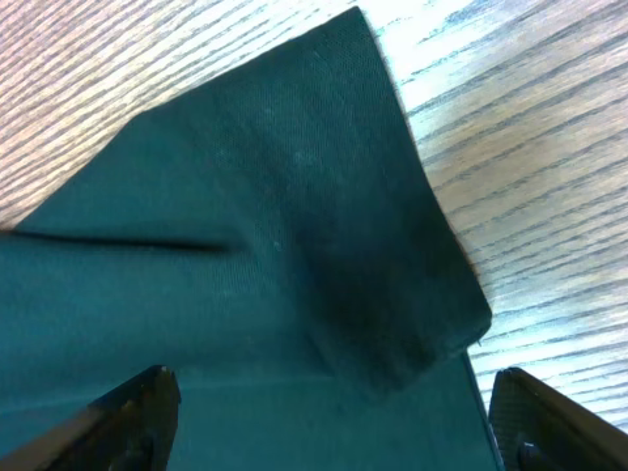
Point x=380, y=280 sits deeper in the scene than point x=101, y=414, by 11.2 centimeters.
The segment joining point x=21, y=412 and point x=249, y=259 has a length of 18.0 centimeters.
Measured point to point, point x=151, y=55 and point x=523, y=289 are 18.2 centimeters apart.
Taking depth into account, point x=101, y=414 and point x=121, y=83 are 15.7 centimeters apart.
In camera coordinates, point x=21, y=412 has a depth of 25.3 centimeters.
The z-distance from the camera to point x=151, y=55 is 17.9 centimeters.
